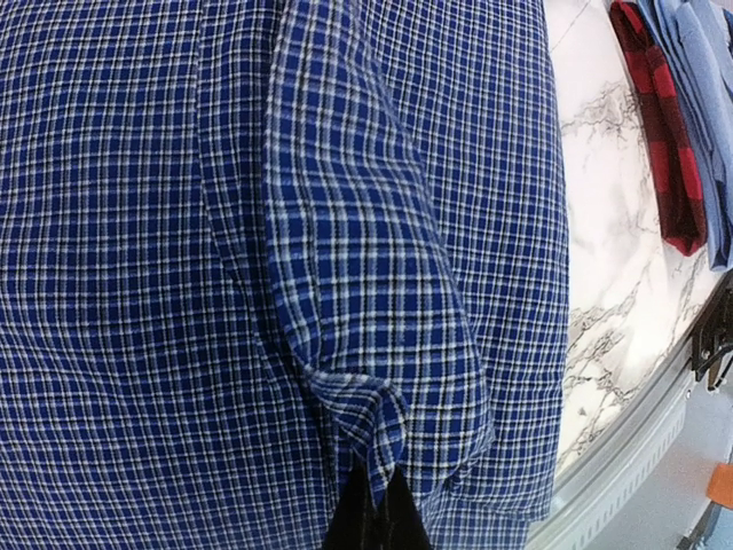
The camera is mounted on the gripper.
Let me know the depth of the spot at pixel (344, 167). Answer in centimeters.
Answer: 12.1 cm
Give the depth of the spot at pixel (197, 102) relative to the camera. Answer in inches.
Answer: 4.5 in
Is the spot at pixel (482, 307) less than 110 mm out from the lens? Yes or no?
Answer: no
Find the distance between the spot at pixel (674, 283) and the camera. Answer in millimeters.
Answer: 259 mm
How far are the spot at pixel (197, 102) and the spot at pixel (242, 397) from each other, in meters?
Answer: 0.105 m
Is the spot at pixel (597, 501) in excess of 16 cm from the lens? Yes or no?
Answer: yes
